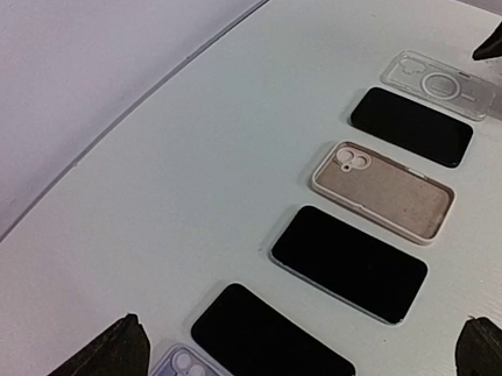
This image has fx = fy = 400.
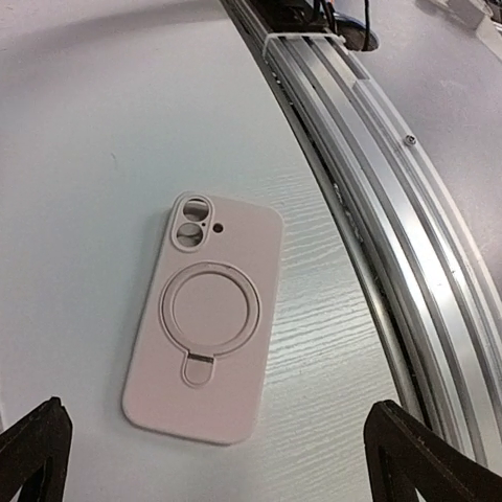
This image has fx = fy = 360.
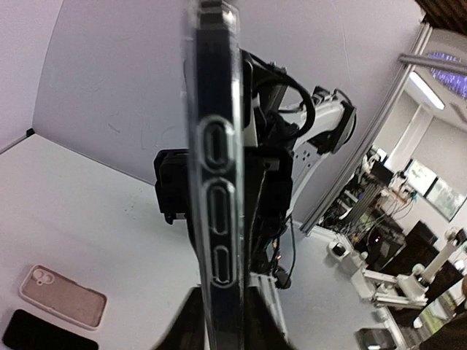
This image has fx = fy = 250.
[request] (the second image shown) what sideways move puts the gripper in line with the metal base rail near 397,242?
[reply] 0.129 m to the right
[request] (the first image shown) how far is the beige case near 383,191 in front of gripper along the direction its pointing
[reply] around 0.301 m
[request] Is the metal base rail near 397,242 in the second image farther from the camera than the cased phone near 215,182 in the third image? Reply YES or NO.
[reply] YES
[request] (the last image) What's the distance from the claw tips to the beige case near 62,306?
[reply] around 0.381 m
